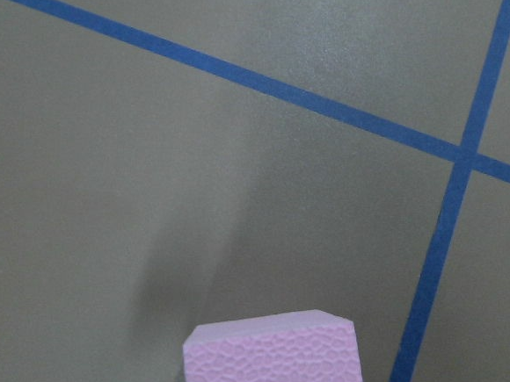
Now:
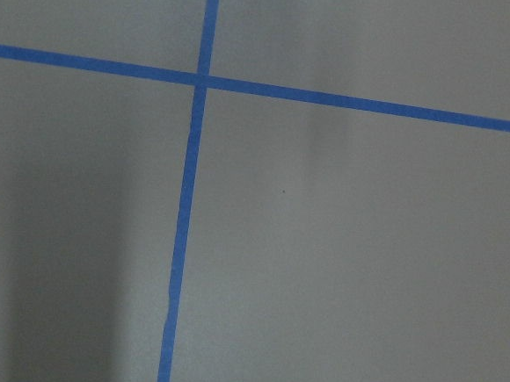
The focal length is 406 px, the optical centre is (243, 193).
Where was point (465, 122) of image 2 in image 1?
out of view
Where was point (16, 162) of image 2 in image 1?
[174, 211]
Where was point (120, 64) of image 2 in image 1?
[355, 110]
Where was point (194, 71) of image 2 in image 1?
[458, 143]
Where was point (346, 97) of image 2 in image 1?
out of view
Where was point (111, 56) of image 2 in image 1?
[345, 97]
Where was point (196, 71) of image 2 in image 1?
[460, 143]
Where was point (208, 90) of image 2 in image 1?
[473, 172]
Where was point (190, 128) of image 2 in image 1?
[439, 223]
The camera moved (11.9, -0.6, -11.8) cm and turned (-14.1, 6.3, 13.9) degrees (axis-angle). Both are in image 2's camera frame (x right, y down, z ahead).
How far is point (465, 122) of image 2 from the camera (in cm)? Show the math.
Match in image 1: out of view, so can't triangulate
Estimated depth ~ 36.8 cm
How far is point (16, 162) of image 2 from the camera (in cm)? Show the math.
Match in image 1: (174, 211)
Lens distortion: small
Without the rotation = (174, 211) rotated by (14.1, -6.3, -13.9) degrees = (120, 133)
Parallax in x = 120 - 16 = 104 px
Pixels from centre = 120 - 243 = -123 px
Depth = (focal length * move right - pixels from centre * move ahead) / parallax = (406 * 11.9 - (-123) * (-11.8)) / 104 = (4831.4 - 1451.4) / 104 = 3380 / 104 = 32.5 cm
